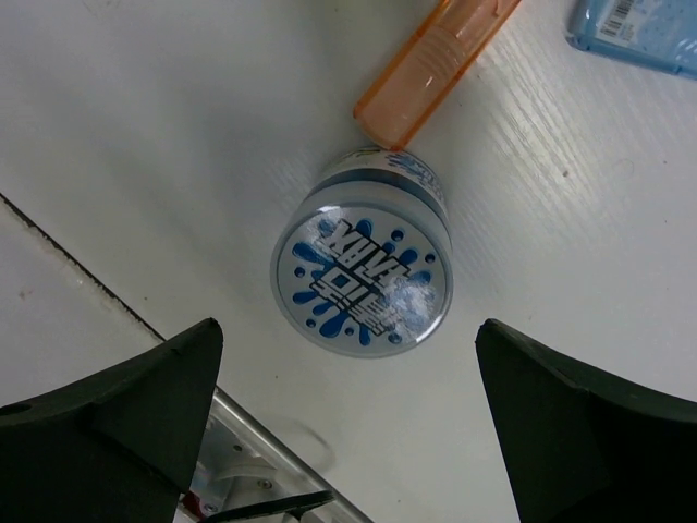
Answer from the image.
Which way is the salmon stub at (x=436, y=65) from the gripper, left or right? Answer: right
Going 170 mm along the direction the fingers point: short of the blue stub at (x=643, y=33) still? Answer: no
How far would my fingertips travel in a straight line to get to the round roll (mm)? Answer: around 20 mm
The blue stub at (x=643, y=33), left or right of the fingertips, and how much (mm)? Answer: right: 103 mm
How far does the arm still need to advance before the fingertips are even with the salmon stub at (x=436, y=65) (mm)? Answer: around 83 mm
